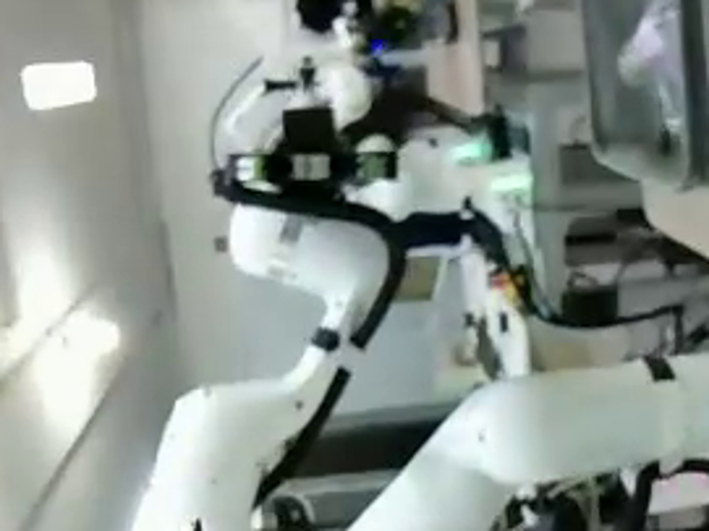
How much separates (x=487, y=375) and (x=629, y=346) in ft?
1.924

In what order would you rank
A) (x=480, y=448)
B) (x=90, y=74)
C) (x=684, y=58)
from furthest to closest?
(x=90, y=74)
(x=480, y=448)
(x=684, y=58)

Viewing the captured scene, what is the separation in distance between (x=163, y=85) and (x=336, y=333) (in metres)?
5.008

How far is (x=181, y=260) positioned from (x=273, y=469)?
498.5cm

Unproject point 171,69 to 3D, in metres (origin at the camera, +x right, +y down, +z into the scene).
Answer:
(-1.132, -1.197, 5.734)

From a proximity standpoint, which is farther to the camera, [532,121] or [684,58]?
[532,121]

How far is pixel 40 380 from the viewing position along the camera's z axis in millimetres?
3599

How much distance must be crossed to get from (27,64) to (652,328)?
107.94 inches

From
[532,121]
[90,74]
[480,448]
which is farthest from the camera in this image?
[90,74]

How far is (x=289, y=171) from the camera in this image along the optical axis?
0.925 metres

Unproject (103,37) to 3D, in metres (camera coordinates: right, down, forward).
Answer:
(-1.368, -1.222, 4.973)

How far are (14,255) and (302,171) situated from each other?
2.884 metres

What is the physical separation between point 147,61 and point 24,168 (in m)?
2.159

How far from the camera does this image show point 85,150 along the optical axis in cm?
448.6

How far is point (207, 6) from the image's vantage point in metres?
5.710

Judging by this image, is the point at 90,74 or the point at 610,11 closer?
the point at 610,11

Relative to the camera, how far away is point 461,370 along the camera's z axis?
3459 mm

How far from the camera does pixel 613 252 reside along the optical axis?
8.830 ft

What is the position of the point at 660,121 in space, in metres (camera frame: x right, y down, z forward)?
(0.316, -0.151, 0.953)

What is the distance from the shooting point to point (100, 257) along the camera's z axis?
452.6 centimetres

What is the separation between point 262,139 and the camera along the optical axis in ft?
3.063

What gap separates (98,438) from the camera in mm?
4165
